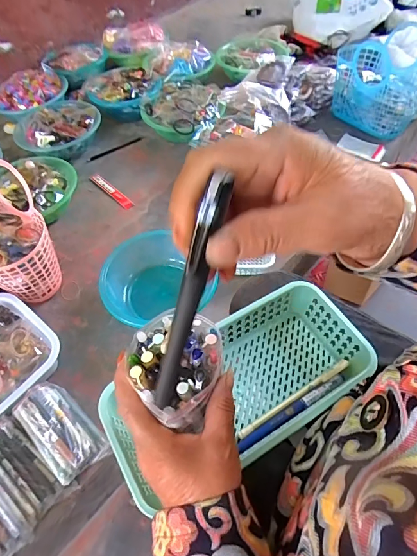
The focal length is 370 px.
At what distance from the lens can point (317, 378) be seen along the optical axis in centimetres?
40.0

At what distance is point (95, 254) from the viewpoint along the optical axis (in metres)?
0.860

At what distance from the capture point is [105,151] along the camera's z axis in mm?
1103

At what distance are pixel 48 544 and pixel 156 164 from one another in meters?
0.886

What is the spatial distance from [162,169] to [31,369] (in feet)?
2.096

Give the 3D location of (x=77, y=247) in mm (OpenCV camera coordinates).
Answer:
(-312, -72, 870)

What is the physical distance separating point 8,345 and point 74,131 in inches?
25.85

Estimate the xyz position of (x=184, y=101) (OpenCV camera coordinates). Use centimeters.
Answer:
(-6.9, -51.0, 105.7)

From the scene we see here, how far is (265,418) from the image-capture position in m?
0.377

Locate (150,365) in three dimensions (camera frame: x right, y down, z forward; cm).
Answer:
(-4.2, 6.3, 26.4)

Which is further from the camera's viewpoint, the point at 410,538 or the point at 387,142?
the point at 387,142

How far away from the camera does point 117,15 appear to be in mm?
1591

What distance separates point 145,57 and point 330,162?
1405 mm

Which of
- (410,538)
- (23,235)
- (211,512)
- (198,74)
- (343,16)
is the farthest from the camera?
(343,16)

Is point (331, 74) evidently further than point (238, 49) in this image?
No

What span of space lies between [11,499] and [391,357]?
56.1cm

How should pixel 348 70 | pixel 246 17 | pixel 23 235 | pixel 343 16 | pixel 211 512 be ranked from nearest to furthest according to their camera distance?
1. pixel 211 512
2. pixel 23 235
3. pixel 348 70
4. pixel 343 16
5. pixel 246 17

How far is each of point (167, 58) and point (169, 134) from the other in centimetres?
36.5

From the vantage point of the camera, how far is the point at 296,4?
1601 millimetres

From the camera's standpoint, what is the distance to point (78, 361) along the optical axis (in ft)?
2.303

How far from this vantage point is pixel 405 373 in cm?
20.9

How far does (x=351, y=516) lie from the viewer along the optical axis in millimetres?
178

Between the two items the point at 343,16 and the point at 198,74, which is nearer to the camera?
the point at 198,74
